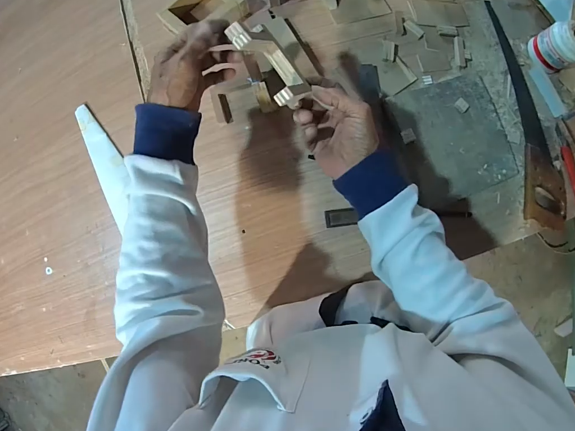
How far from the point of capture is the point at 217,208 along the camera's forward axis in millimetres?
549

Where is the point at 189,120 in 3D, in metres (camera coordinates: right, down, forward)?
(-0.099, -0.100, 0.342)

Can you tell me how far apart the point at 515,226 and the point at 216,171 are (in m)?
0.533

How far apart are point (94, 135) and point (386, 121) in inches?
19.60

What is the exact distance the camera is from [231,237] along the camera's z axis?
0.551 m

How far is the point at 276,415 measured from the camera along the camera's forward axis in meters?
0.218

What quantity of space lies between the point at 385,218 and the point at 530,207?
0.370m

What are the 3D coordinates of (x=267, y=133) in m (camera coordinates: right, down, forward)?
(-0.031, -0.132, 0.543)

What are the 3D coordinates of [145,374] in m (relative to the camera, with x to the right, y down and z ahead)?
(-0.116, 0.130, 0.247)

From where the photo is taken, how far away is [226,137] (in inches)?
21.55

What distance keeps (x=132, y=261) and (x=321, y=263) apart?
315 millimetres

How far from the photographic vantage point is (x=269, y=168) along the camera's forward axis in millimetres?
543

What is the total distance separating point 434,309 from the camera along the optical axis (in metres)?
0.324

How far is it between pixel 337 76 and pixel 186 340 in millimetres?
448

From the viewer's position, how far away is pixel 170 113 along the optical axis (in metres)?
0.319

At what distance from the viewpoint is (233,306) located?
1.808 feet

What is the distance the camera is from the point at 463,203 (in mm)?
513
